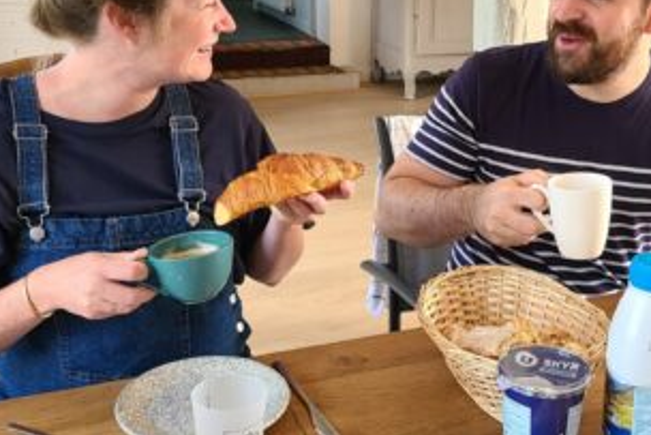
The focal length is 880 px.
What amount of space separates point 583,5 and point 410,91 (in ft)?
13.9

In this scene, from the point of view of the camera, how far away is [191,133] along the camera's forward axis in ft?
4.39

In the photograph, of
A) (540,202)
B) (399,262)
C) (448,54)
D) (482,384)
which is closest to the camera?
(482,384)

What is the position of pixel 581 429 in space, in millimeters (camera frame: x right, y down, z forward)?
(293, 242, 1016)

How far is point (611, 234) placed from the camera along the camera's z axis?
1.58 metres

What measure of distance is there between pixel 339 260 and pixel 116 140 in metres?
2.15

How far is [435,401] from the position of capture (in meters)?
1.09

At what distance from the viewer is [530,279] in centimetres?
121

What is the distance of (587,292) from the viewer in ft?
5.19

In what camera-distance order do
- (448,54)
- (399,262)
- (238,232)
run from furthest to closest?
(448,54) → (399,262) → (238,232)

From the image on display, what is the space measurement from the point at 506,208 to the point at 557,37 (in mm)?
458

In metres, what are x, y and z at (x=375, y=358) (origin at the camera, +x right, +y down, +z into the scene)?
(0.07, 0.19, 1.19)

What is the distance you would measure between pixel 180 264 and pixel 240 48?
5076 millimetres

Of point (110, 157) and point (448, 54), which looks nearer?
point (110, 157)

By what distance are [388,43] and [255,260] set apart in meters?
4.65

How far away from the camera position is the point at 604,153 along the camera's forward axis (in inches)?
61.2

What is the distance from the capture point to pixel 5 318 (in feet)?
3.81

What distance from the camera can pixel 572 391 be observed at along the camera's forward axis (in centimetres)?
88

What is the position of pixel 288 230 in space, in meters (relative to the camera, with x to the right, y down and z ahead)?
(-0.06, 0.02, 1.41)

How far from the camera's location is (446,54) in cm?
575

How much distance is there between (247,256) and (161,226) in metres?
0.23

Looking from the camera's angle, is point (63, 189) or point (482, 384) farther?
point (63, 189)

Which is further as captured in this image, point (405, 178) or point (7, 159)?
point (405, 178)
